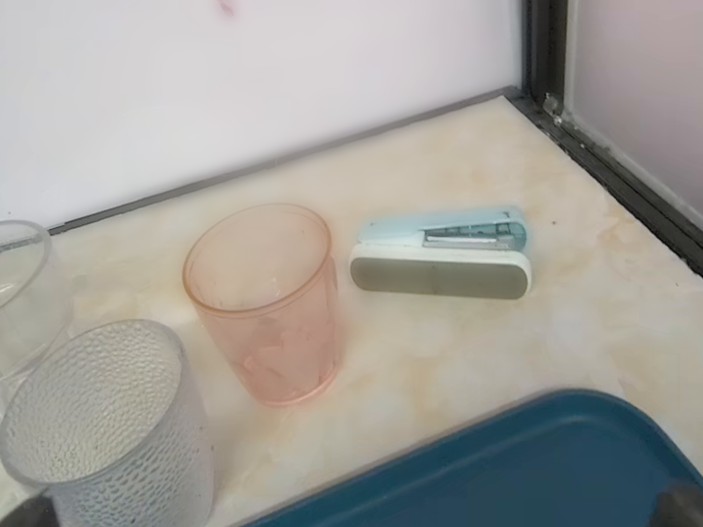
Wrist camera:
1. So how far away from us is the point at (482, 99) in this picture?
56.3cm
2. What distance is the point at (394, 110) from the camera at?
55.1cm
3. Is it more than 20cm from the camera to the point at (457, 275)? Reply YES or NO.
YES
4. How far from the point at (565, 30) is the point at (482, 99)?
9.3cm
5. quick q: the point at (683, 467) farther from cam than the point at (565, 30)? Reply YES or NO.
NO
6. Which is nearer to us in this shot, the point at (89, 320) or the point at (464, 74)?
the point at (89, 320)
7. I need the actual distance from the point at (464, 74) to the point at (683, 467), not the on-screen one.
38.0cm
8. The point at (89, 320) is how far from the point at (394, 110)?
30.6cm
